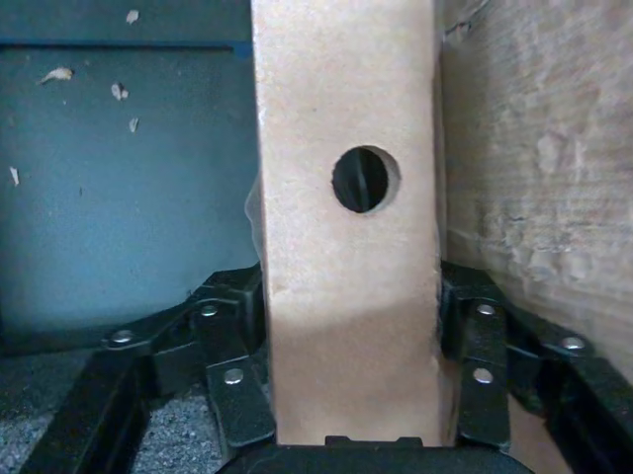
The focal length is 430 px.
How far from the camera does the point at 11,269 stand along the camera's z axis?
238mm

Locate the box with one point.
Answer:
(350, 227)

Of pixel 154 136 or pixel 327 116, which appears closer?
pixel 327 116

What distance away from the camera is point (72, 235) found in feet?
0.789

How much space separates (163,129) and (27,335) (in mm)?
139

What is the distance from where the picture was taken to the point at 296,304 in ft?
0.400

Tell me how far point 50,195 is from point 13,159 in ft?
0.084

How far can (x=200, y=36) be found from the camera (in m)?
0.233

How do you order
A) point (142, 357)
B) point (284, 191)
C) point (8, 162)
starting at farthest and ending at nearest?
point (8, 162) → point (284, 191) → point (142, 357)

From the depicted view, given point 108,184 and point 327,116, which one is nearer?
point 327,116

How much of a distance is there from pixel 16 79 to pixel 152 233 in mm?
104

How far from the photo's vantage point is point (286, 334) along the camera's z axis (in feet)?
0.399

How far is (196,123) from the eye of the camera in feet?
0.801

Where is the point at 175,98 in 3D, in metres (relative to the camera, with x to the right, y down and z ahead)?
(-0.078, -0.077, 0.240)

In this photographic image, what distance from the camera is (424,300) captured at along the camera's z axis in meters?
0.125

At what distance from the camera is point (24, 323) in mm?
243

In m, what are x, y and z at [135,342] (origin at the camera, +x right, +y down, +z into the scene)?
(-0.042, 0.025, 0.101)
